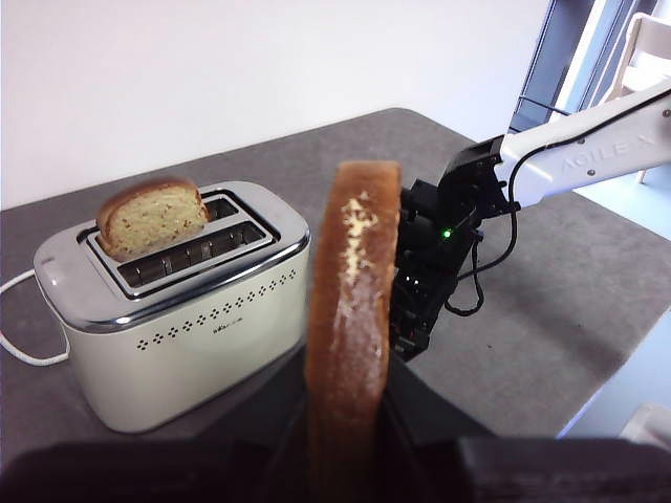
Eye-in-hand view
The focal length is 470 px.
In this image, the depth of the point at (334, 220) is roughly 9.6 cm.
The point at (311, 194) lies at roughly 88.5 cm from the camera.
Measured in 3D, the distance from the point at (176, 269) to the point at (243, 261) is 6.9 cm.
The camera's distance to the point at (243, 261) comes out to 45.6 cm.
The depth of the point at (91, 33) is 70.9 cm.
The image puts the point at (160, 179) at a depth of 46.8 cm.
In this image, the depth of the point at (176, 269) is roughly 46.7 cm.
